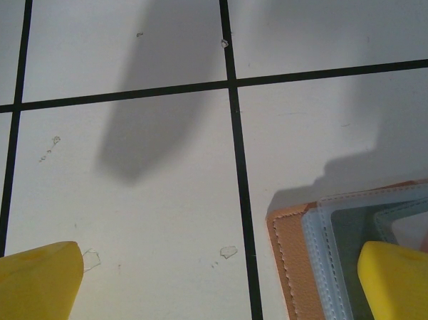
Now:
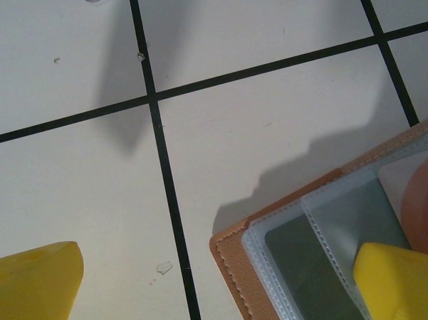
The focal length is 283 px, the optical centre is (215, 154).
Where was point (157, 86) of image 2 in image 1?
[238, 73]
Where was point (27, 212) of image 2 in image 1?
[91, 177]
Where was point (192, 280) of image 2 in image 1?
[256, 268]
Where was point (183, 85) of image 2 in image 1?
[264, 76]
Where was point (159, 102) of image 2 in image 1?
[238, 88]
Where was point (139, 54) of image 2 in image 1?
[222, 41]
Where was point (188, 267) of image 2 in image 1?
[253, 254]
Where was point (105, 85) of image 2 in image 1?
[185, 65]
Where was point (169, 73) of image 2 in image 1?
[251, 62]
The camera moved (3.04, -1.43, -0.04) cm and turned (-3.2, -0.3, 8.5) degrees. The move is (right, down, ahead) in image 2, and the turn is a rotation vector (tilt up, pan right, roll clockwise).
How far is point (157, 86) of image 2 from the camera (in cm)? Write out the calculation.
In image 1: (238, 73)
Lens distortion: small
With the camera's turn undone = (238, 73) rotated by (3.2, 0.3, -8.5) degrees = (226, 53)
Shift in x = 226 − 157 = 69 px
Pixels from centre = 226 − 215 = 11 px
Depth = (focal length × move right − pixels from centre × move ahead) / shift = (283 × 3.04 − 11 × (-0.04)) / 69 = (860.32 − (-0.44)) / 69 = 860.76 / 69 = 12.5 cm
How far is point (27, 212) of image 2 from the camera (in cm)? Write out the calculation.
In image 1: (91, 177)
Lens distortion: small
With the camera's turn undone = (91, 177) rotated by (3.2, 0.3, -8.5) degrees = (97, 179)
Shift in x = 97 − 27 = 70 px
Pixels from centre = 97 − 215 = -118 px
Depth = (focal length × move right − pixels from centre × move ahead) / shift = (283 × 3.04 − (-118) × (-0.04)) / 70 = (860.32 − 4.72) / 70 = 855.6 / 70 = 12.2 cm
